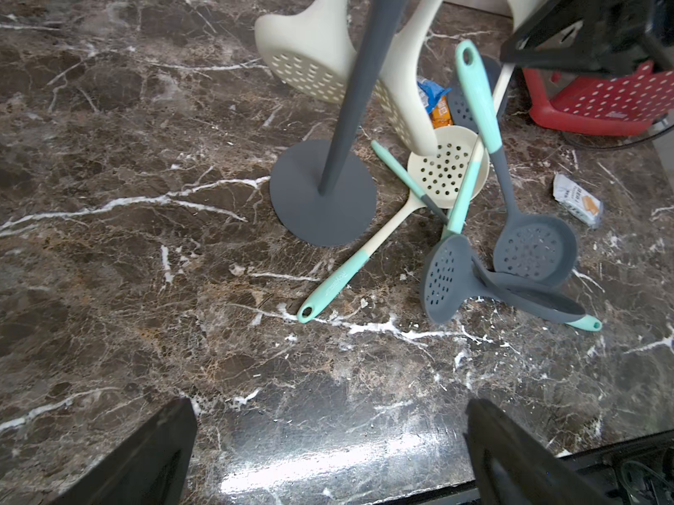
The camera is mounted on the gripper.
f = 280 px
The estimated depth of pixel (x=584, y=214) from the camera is 18.2 inches.
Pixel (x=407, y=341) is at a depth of 13.5 inches.
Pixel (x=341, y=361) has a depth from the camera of 12.4 inches.
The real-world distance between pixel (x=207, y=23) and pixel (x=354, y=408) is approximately 19.7 inches.
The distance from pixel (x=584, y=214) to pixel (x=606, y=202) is 3.5 inches.
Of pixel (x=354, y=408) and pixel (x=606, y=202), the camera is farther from pixel (x=606, y=202).
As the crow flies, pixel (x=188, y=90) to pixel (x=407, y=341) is 15.7 inches.
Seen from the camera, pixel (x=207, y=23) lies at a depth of 15.1 inches.
